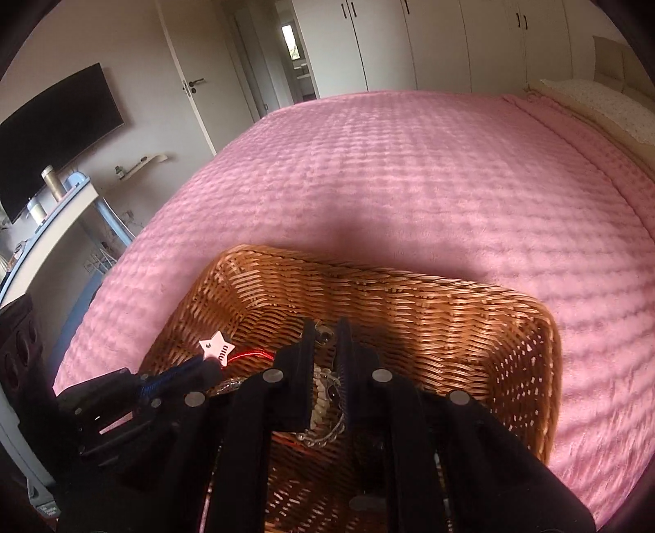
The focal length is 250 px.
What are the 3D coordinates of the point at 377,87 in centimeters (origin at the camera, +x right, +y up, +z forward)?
(35.5, 125.6, 142.6)

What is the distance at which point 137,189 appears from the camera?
1.295m

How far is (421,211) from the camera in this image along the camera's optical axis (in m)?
0.297

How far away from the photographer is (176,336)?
18.4 cm

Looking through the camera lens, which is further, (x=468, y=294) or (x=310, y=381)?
(x=468, y=294)

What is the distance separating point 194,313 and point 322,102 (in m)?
1.041

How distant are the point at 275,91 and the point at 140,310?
376.2 cm

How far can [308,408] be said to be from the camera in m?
0.068

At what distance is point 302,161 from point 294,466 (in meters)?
0.490

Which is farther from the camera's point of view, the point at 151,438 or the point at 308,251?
the point at 308,251

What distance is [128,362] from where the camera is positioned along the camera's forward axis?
231 mm

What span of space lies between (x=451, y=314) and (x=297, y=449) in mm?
145

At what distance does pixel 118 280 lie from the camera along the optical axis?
36.6 cm

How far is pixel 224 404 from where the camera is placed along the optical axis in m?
0.069

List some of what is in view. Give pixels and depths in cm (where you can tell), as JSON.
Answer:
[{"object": "desk", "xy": [62, 205]}, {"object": "wall TV", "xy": [57, 131]}, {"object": "pink bedspread", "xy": [409, 172], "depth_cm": 36.6}, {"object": "wicker basket", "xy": [471, 324], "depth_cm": 15.6}]

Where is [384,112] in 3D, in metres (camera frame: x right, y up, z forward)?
(0.170, 0.453, 0.635)

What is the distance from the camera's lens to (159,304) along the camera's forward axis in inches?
11.38

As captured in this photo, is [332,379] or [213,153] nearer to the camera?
[332,379]
